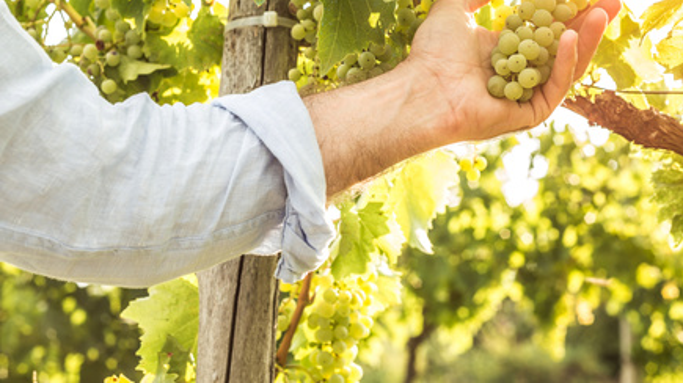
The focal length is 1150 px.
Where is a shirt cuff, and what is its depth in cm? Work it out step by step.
Location: (299, 173)
Opposite edges: (269, 85), (314, 267)
Span in the image = sqrt((314 - 269)**2 + (267 - 85)**2) = 187 px
Real span ~ 13.4 cm
Distance = focal length * real span / span in the image = 1150 * 13.4 / 187 = 82.4 cm
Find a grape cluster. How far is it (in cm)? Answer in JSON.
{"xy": [539, 30], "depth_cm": 89.6}
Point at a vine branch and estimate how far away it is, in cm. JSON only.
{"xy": [649, 129], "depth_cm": 115.2}
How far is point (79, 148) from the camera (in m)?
0.753
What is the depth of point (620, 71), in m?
1.090
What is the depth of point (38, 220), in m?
0.748
